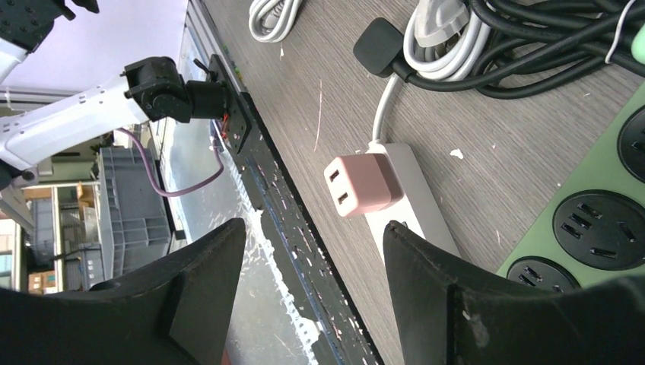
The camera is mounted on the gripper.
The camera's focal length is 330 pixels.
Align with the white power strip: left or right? right
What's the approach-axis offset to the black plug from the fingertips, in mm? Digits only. 157
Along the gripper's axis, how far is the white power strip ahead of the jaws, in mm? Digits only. 59
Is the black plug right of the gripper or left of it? right
